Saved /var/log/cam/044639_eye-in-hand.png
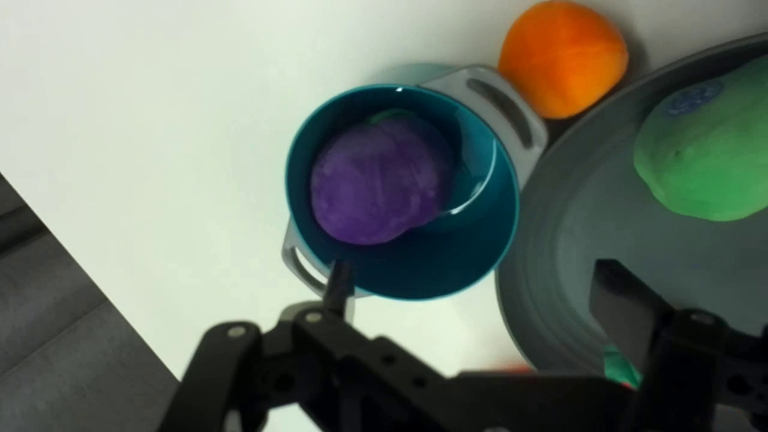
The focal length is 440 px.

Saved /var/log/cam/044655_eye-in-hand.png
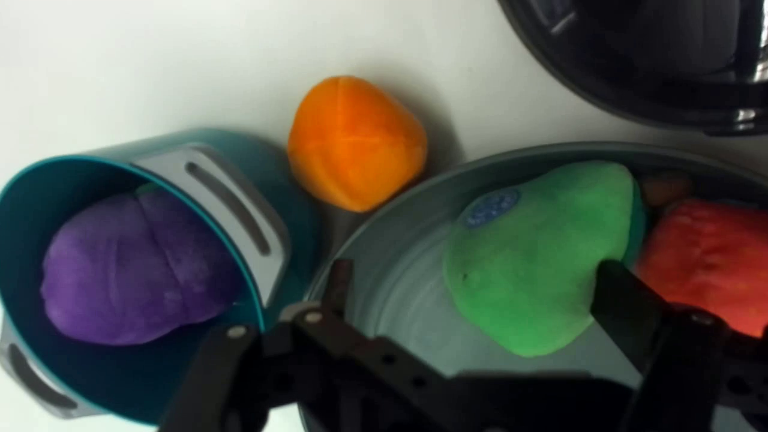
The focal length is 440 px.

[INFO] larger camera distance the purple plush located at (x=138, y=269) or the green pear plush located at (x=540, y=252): The purple plush
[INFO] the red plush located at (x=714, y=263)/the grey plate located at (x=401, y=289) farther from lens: The grey plate
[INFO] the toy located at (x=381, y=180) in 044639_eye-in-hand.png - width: 8.1 centimeters
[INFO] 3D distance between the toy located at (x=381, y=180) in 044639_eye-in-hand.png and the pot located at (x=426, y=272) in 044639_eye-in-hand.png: 6.4 centimeters
